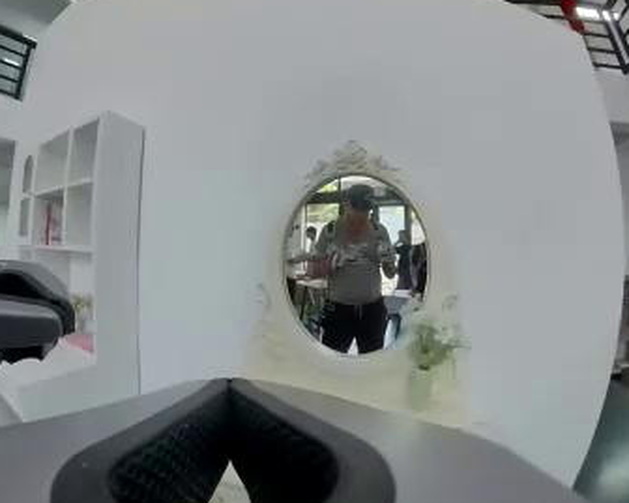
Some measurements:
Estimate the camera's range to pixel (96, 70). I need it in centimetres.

125.3 centimetres.

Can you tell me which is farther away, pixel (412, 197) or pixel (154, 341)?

Pixel (154, 341).

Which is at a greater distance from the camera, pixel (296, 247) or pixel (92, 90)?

Pixel (92, 90).

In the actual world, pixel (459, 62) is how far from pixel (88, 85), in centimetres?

203.3 centimetres.

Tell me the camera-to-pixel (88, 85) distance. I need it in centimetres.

127.2 centimetres.

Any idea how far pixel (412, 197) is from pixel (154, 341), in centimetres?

122.5 centimetres.

